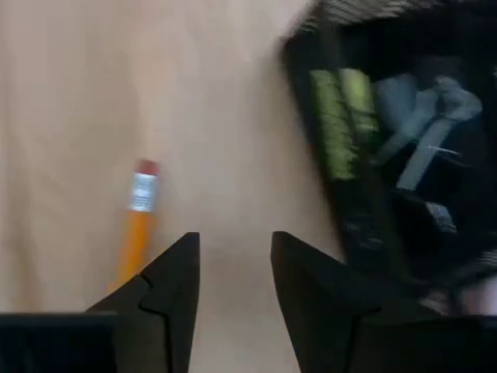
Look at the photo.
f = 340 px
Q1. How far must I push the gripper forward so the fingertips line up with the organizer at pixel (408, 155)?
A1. 28 mm

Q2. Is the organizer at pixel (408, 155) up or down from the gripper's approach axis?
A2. up

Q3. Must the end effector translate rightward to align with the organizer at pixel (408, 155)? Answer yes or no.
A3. yes

